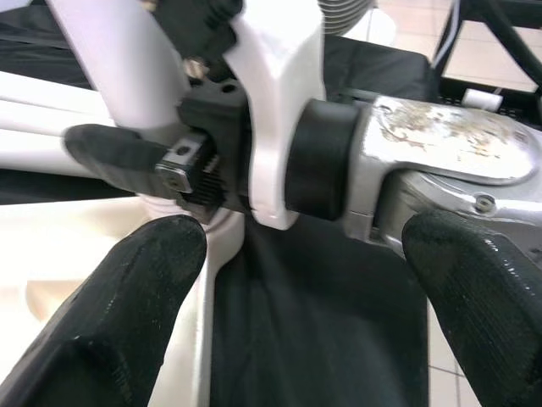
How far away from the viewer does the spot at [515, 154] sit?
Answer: 0.103 m.
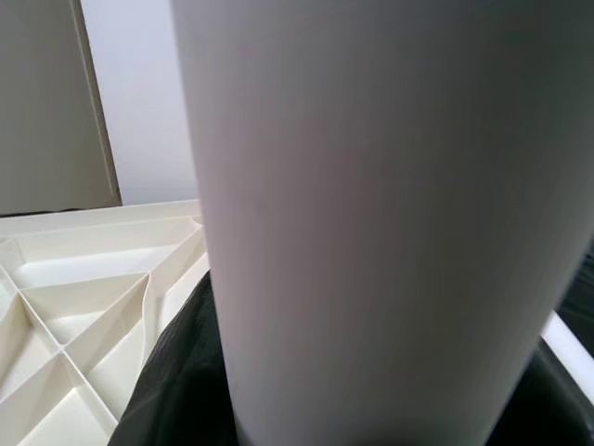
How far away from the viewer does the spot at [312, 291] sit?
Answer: 0.054 m.
